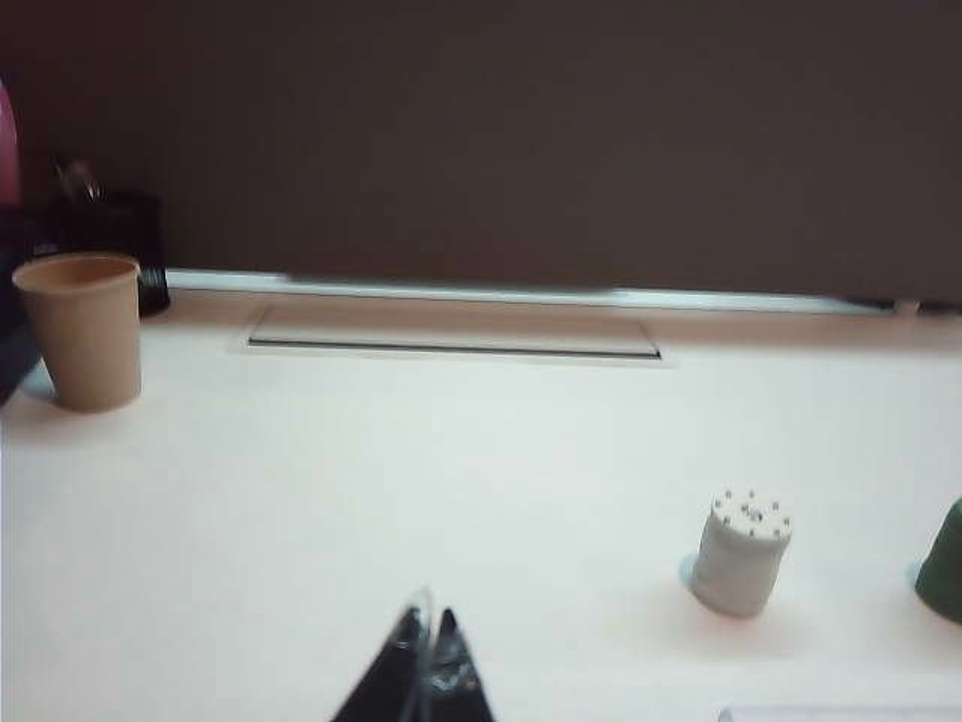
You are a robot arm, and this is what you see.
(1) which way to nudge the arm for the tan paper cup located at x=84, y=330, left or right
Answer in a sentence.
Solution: The side of the gripper that the tan paper cup located at x=84, y=330 is on is the left.
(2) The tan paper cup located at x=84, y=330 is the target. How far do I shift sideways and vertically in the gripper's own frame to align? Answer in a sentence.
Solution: To line the gripper up with the tan paper cup located at x=84, y=330 in its own frame, it should move 10.4 in to the left and 4.8 in down.
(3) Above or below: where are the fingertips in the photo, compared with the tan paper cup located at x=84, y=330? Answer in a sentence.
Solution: In the photo, the fingertips are below the tan paper cup located at x=84, y=330.
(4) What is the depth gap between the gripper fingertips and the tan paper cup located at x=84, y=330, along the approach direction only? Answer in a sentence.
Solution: The fingertips would draw even with the tan paper cup located at x=84, y=330 after a forward move of 13.3 in.
